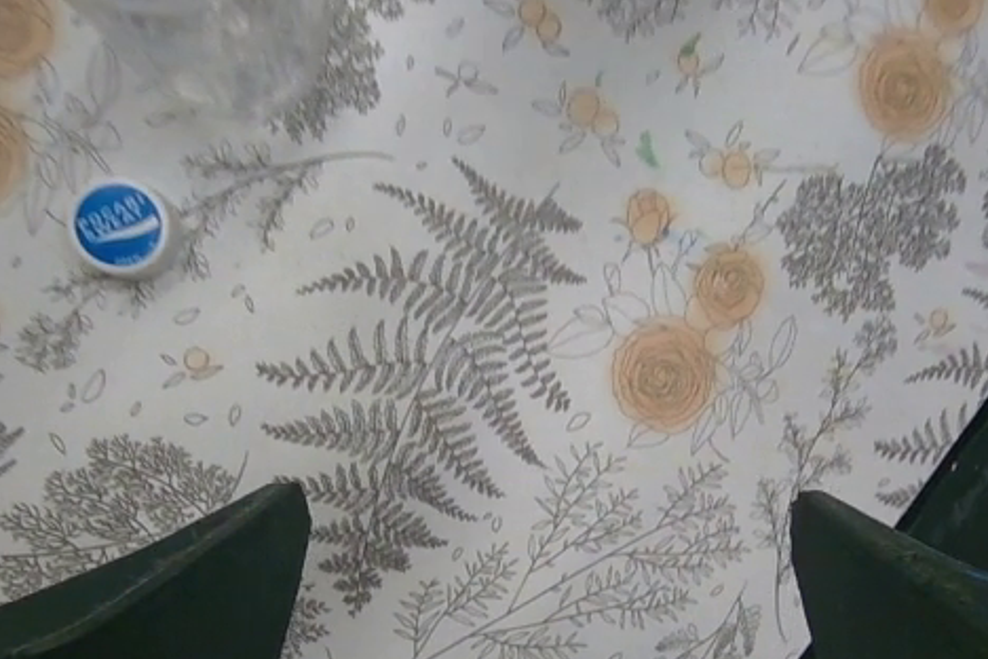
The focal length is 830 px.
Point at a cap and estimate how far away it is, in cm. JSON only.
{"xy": [121, 229], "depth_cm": 24.7}
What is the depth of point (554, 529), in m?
0.297
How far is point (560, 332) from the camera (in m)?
0.294
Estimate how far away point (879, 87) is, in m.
0.315
